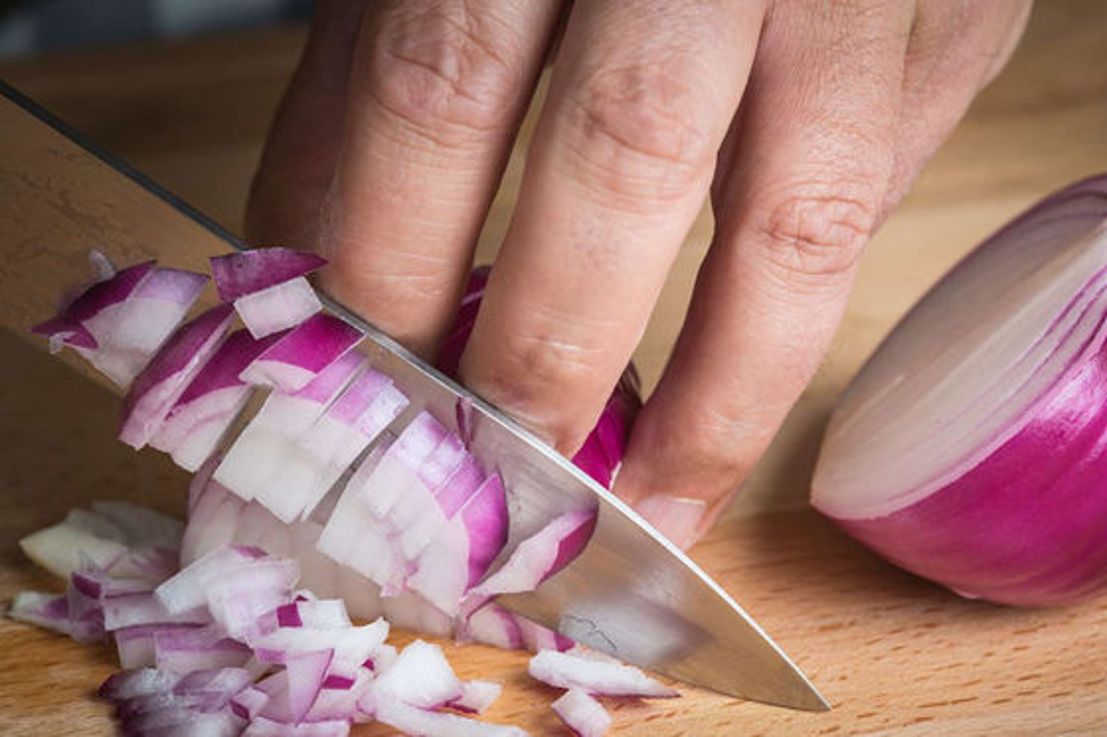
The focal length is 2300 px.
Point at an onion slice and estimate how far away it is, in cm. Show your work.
Location: (594, 676)
Edges: (530, 662), (679, 694)
Size in the image = sqrt((679 - 530)**2 + (694 - 662)**2) = 152 px
Physical size ~ 1.9 cm
Depth = focal length * physical size / size in the image = 2300 * 1.9 / 152 = 28.8 cm
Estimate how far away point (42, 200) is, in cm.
28.8
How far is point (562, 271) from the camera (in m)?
0.273
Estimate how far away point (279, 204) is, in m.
0.342
